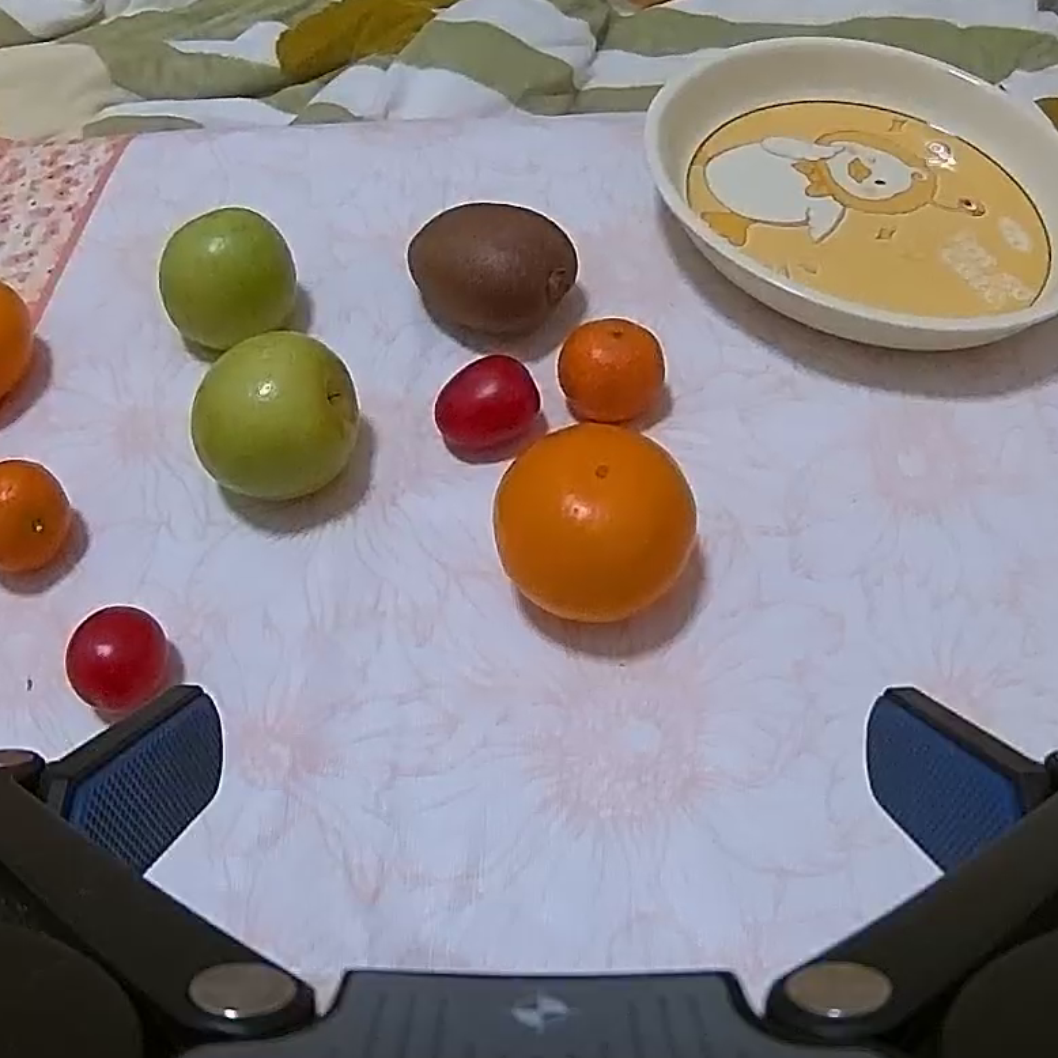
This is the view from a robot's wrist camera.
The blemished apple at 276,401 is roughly 5 cm across.
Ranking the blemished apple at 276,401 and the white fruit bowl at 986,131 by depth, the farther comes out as the white fruit bowl.
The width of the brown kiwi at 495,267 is 6 cm.
